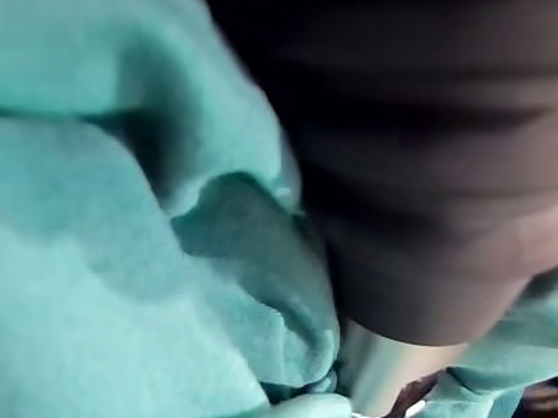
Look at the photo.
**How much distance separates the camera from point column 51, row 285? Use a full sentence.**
Along the camera's viewing axis, point column 51, row 285 is 3.3 inches out.

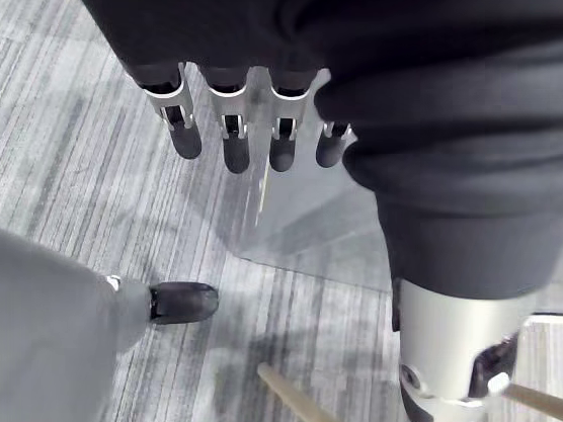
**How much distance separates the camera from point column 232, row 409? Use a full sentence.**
Along the camera's viewing axis, point column 232, row 409 is 20.5 inches out.

